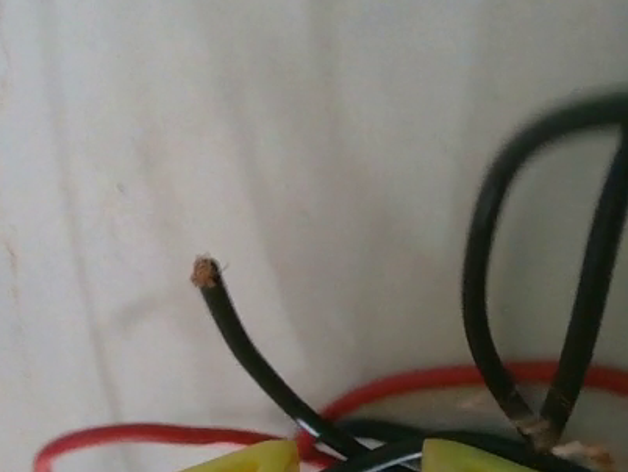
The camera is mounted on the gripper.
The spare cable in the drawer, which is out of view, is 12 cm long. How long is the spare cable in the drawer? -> The spare cable is 12 cm long.
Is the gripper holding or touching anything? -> Possibly black wires between its tips.
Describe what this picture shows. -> Black and red wires, one with a frayed copper-coloured end, lie in front of a pale surface, with yellow gripper tips at the bottom edge.
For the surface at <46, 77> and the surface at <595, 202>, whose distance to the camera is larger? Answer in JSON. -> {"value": "surface at <46, 77>"}
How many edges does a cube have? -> A cube has twelve edges.
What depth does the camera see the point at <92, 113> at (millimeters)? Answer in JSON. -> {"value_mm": 118}
